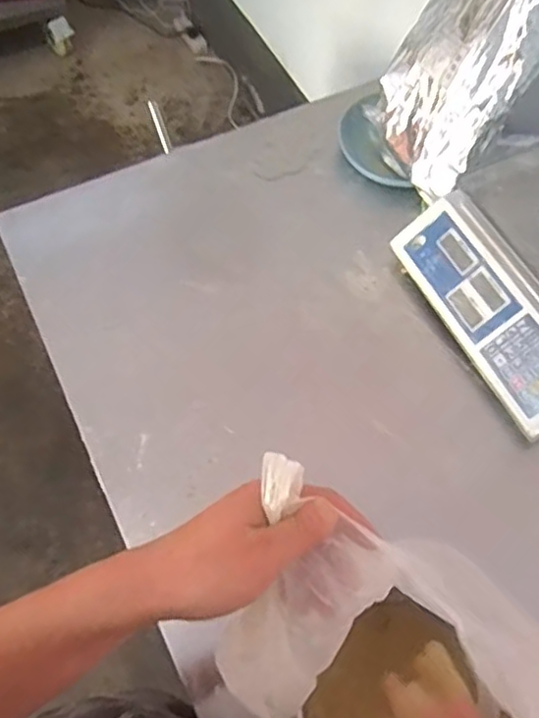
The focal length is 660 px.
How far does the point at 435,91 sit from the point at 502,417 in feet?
1.528

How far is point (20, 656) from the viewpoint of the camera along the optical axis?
356 mm

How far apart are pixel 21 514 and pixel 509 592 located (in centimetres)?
114.9

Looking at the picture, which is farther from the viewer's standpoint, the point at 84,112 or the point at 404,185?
the point at 84,112

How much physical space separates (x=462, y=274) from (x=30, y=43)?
1.931m

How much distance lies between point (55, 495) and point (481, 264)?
1.123 meters

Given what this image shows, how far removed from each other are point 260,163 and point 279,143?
53mm

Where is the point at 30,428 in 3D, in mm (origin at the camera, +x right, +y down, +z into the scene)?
(-593, 173, 1662)

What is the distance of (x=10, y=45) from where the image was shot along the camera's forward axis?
2.204 meters

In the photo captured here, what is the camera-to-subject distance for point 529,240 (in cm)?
88.7

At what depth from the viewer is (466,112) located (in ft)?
2.910

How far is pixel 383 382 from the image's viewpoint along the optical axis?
3.127ft

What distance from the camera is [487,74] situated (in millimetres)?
852

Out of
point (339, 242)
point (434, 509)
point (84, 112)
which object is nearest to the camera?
point (434, 509)

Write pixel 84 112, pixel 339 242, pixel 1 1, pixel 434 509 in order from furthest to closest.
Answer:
pixel 84 112 > pixel 1 1 > pixel 339 242 > pixel 434 509

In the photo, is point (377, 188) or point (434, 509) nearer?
point (434, 509)

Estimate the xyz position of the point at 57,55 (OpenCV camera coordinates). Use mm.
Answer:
(-720, -1035, 2270)

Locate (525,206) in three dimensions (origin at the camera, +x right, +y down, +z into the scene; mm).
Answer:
(350, -208, 886)

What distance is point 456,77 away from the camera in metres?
0.887

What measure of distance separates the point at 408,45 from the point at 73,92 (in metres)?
1.677

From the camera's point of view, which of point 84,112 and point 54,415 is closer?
point 54,415

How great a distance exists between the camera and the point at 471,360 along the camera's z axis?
0.897 m

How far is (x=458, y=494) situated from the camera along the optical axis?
88.2 centimetres
